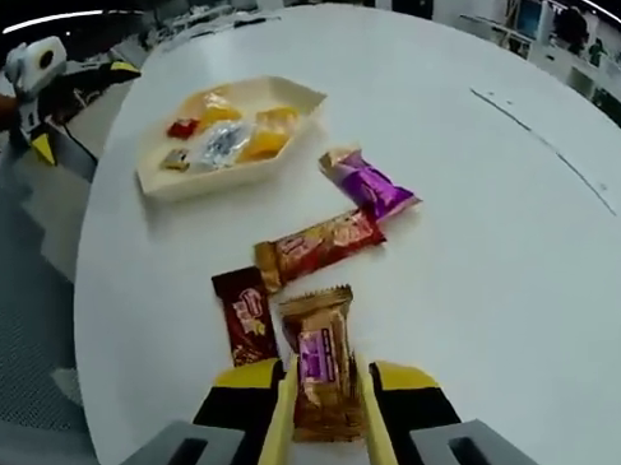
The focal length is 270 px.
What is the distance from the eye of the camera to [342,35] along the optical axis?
578 millimetres

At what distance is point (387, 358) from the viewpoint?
135 mm

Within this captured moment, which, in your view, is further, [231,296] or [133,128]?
[133,128]

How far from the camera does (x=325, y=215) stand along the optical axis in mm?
200

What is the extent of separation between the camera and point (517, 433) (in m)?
0.089

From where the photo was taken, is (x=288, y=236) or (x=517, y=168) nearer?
(x=288, y=236)

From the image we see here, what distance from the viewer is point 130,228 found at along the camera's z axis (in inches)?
8.66

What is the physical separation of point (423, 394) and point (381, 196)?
0.140 meters

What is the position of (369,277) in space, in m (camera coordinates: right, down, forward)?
(0.037, 0.028, 0.167)

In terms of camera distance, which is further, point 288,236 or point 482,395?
point 288,236

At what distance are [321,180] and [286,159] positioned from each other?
0.045 m

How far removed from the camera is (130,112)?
42.3 centimetres

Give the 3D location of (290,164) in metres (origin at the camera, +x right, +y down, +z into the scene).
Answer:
(-0.019, -0.062, 0.241)

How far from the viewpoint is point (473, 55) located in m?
0.485

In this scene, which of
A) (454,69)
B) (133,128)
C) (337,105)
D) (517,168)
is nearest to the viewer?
(517,168)

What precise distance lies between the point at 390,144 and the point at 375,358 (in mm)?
199

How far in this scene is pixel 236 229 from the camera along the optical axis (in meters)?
0.202

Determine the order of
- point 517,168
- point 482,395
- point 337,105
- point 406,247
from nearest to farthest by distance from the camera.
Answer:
point 482,395 < point 406,247 < point 517,168 < point 337,105

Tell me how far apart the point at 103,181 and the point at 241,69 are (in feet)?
1.082

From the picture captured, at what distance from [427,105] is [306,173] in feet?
0.670

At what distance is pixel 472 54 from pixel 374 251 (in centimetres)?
68.7

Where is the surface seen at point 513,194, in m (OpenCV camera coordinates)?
(0.188, -0.039, 0.198)

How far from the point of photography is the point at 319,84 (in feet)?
1.160
